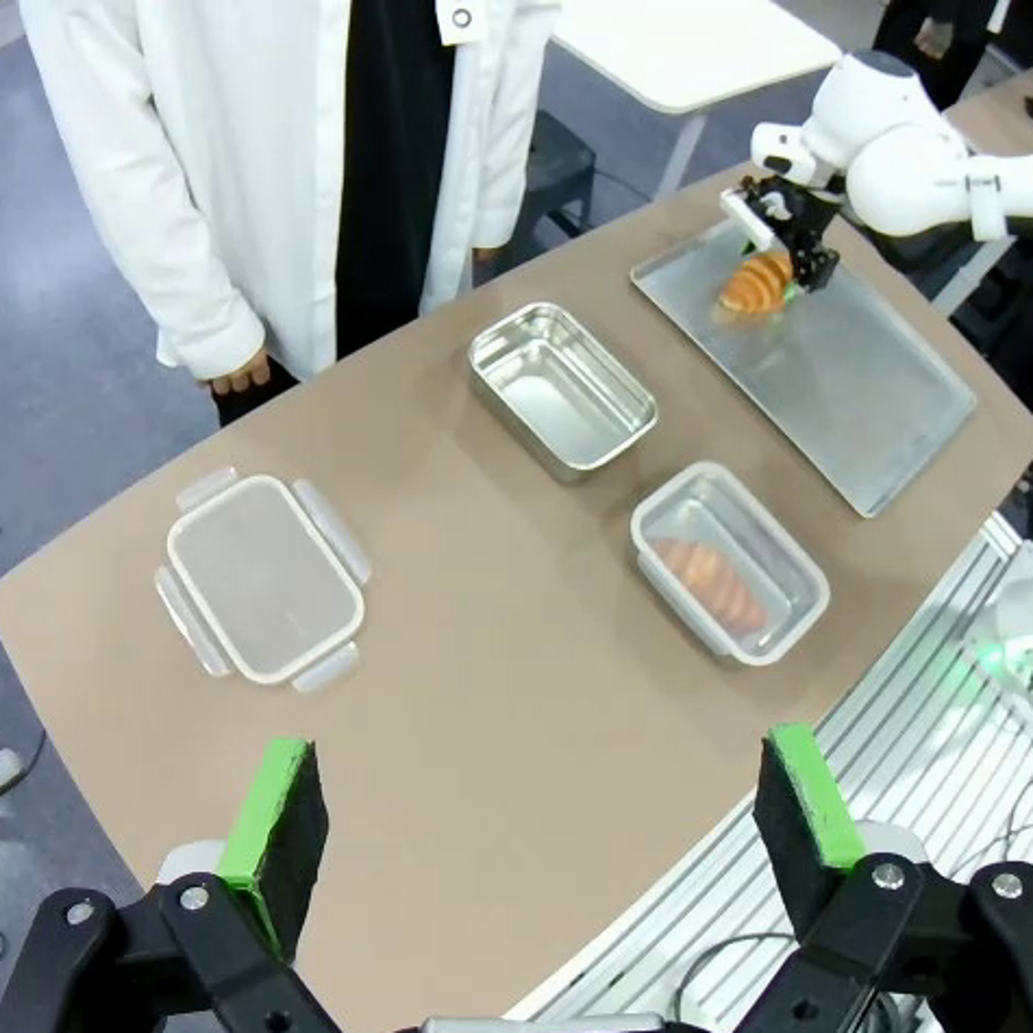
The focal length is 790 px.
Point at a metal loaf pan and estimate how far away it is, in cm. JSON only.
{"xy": [549, 379], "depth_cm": 84.0}
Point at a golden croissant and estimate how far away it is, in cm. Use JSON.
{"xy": [707, 575], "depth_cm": 74.6}
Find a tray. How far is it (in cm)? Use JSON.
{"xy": [838, 370], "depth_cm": 92.8}
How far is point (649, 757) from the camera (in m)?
0.69
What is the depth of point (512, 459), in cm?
79.3
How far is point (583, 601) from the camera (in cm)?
74.5
